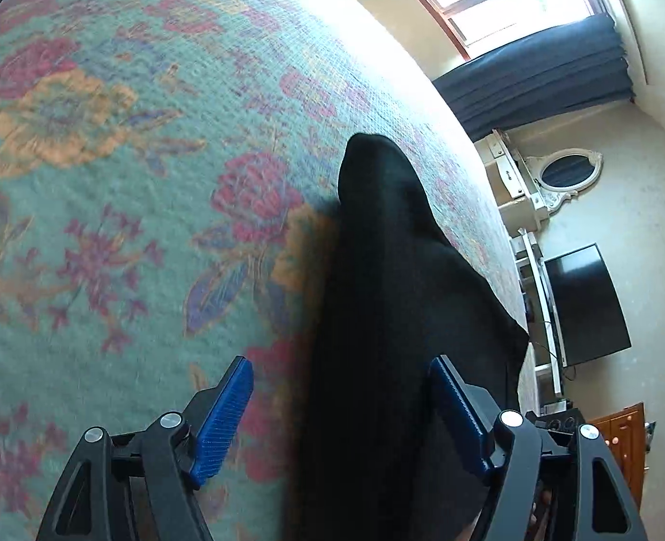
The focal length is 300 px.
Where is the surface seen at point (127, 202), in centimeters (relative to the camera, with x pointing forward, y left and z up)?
(11.2, 9.6, 3.3)

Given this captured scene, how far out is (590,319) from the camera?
137.4 cm

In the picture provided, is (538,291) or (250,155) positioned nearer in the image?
(250,155)

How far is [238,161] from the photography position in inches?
6.80

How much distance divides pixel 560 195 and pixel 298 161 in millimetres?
2818

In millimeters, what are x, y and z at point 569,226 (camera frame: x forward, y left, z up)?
(1880, -1978, 396)

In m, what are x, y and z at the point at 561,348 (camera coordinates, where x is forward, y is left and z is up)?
(1.434, -1.473, -0.485)

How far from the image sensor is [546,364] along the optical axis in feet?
4.733

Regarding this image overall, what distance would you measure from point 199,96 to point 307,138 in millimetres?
100

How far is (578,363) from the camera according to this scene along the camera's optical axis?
4.312ft

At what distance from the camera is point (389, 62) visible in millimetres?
648

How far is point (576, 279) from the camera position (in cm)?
157.5

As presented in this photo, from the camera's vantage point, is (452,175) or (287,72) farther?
(452,175)

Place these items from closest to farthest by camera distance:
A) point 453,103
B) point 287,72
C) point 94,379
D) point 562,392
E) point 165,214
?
1. point 94,379
2. point 165,214
3. point 287,72
4. point 562,392
5. point 453,103

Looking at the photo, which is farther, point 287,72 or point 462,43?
point 462,43

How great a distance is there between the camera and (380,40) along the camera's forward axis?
29.21 inches

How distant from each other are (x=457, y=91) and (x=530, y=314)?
210.9 cm

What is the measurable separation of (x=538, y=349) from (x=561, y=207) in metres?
1.347

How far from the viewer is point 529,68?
6.117ft

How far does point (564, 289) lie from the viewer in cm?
162.4

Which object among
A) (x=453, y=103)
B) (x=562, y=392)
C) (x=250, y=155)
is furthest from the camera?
(x=453, y=103)

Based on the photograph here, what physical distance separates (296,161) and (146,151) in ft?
0.379

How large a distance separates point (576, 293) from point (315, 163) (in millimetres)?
2161
